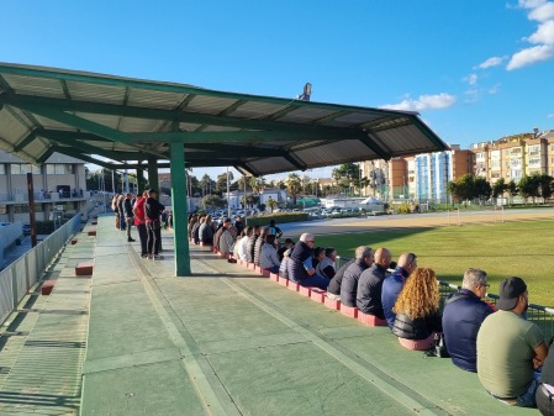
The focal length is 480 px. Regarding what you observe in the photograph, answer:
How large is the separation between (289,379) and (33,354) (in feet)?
14.1

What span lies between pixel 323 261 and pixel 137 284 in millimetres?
3685

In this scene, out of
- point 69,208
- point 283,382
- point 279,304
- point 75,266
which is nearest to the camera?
point 283,382

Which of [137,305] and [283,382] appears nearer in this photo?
[283,382]

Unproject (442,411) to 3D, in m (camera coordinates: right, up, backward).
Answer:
(1.30, -1.61, -3.88)

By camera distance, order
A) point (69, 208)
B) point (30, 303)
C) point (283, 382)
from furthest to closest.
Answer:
1. point (69, 208)
2. point (30, 303)
3. point (283, 382)

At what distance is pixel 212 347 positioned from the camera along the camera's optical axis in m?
5.55

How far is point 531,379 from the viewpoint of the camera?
400cm

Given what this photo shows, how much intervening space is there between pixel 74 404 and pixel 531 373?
4.45 metres

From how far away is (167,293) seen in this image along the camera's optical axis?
8495mm

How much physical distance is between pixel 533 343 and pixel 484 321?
0.41 m

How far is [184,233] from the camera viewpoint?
33.3 feet

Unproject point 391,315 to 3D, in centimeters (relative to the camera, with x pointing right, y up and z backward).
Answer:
(137, -128, -586)

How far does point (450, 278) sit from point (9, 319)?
12.1 meters

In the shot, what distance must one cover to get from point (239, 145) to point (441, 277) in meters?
7.64

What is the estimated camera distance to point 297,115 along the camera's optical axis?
10.4 metres

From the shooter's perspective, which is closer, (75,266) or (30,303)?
(30,303)

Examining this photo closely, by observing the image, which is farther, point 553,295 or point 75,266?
point 75,266

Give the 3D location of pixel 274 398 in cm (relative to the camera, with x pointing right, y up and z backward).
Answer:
(-2, -165, -421)

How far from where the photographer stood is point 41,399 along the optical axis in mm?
5279

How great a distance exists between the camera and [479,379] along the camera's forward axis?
176 inches

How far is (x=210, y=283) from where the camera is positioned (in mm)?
9378

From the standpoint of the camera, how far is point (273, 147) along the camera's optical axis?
1609 cm
